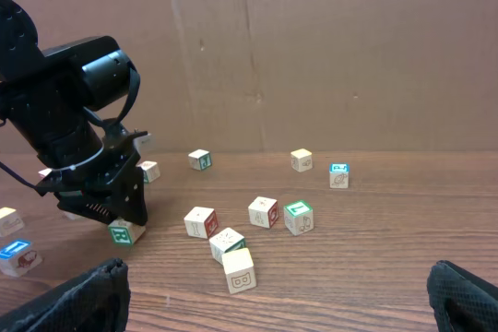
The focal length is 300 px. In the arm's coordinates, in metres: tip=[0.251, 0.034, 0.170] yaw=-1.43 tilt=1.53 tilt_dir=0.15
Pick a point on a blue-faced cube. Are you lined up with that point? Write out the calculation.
Blue-faced cube: at (17, 258)
Spot straight below the gripper: below the image
Offset right in the image ≈ -0.336 m
Offset up in the image ≈ 0.193 m
Image right, in the arm's axes = (cos(yaw), sin(yaw)) = (cos(-1.43), sin(-1.43)) = (0.140, -0.990)
Image up, in the arm's axes = (-sin(yaw), cos(yaw)) = (0.990, 0.140)
Move = offset right × image right + offset up × image up = -0.336 × (0.140, -0.990) + 0.193 × (0.990, 0.140) = (0.144, 0.360) m
Target = tip + move = (0.251, 0.034) + (0.144, 0.360) = (0.395, 0.394) m
Length of the move = √(0.144² + 0.360²) = 0.388 m
Lined up (within 0.02 m)? 0.388 ≥ 0.02, so no
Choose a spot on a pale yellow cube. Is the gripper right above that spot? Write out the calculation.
Pale yellow cube: at (238, 264)
Spot straight below the gripper: below the image
Offset right in the image ≈ -0.063 m
Offset up in the image ≈ 0.161 m
Image right, in the arm's axes = (cos(yaw), sin(yaw)) = (cos(-1.43), sin(-1.43)) = (0.140, -0.990)
Image up, in the arm's axes = (-sin(yaw), cos(yaw)) = (0.990, 0.140)
Move = offset right × image right + offset up × image up = -0.063 × (0.140, -0.990) + 0.161 × (0.990, 0.140) = (0.151, 0.085) m
Target = tip + move = (0.251, 0.034) + (0.151, 0.085) = (0.402, 0.119) m
Length of the move = √(0.151² + 0.085²) = 0.173 m
Lined up (within 0.02 m)? 0.173 ≥ 0.02, so no
